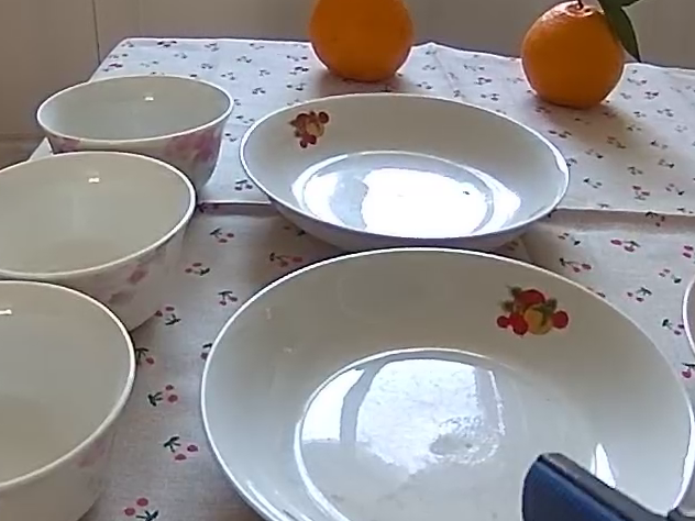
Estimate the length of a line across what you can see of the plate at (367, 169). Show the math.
True size ≈ 18.0 cm
Opposite edges: (245, 173), (566, 170)
Size in pixels = sqrt((566 - 245)^2 + (173 - 170)^2) = 321 px
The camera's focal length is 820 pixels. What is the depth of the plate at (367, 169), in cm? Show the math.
Distance from the camera = focal length * true size / size in pixels = 820 * 18.0 / 321 = 46.0 cm
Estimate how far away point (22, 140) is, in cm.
141.4
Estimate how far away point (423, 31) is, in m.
1.258
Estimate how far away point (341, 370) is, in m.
0.333
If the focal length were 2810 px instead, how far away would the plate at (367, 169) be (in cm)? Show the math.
Distance from the camera = focal length * true size / size in pixels = 2810 * 18.0 / 321 = 157.6 cm
